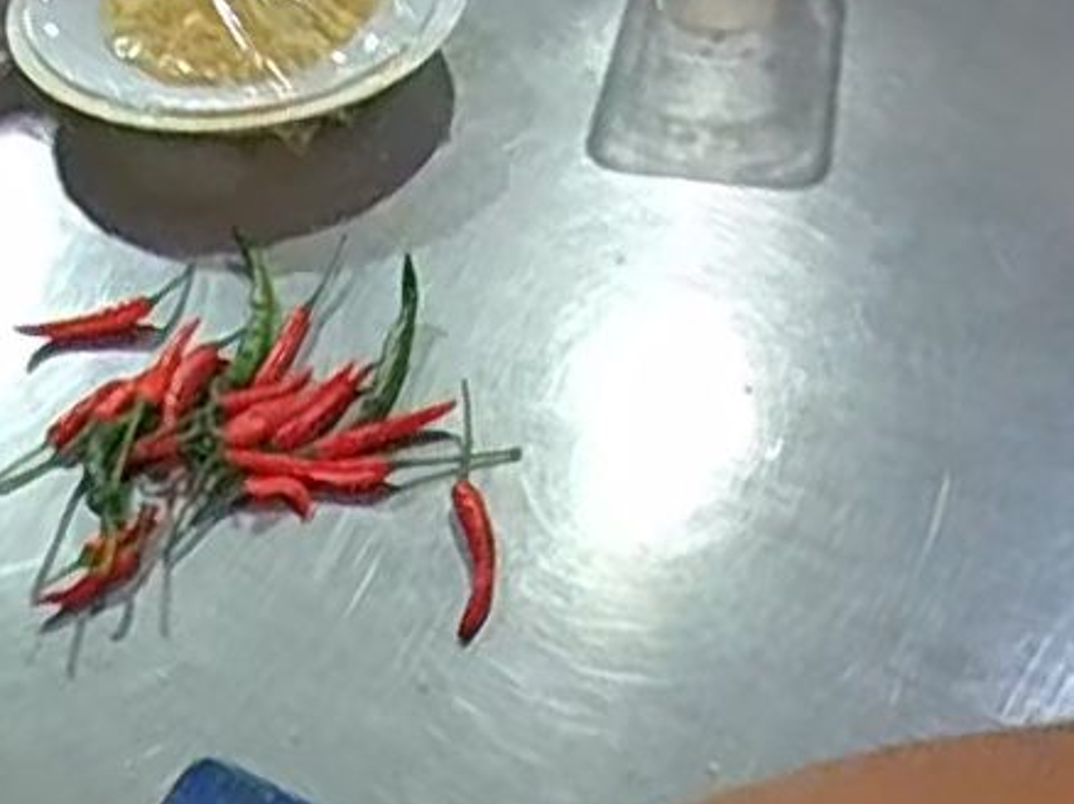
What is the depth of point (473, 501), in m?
0.54
